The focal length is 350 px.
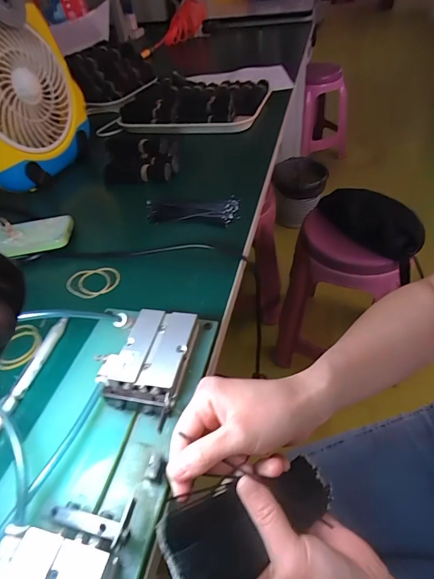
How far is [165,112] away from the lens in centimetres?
68.7

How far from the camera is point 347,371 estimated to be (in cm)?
27.0

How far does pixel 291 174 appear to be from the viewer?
5.392ft

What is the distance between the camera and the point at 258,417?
22.8 centimetres

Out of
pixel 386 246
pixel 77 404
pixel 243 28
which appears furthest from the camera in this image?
pixel 243 28

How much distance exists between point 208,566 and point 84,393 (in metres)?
0.160

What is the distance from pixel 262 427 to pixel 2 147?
54.8 centimetres

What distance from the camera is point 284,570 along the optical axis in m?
0.200

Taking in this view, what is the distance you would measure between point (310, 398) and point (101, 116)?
2.757ft

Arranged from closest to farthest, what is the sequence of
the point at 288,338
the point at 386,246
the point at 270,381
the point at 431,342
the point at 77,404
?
the point at 270,381, the point at 77,404, the point at 431,342, the point at 386,246, the point at 288,338

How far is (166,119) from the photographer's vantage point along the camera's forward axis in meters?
0.681

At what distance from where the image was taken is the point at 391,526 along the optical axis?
1.353 feet

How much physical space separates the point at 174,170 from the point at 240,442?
0.465m

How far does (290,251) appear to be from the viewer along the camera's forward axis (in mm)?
1520

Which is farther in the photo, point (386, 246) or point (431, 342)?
point (386, 246)

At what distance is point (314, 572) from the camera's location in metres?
0.199

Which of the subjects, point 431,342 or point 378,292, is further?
point 378,292

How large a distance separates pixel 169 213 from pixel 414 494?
460 millimetres

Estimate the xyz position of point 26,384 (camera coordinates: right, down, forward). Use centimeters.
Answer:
(-17.0, 8.4, 31.1)

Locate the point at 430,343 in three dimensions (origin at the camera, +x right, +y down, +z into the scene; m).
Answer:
(0.200, 0.051, 0.327)

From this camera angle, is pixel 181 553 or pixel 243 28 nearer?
pixel 181 553

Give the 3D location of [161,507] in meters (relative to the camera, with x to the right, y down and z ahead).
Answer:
(-0.037, 0.144, 0.231)

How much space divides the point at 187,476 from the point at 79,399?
0.125 meters
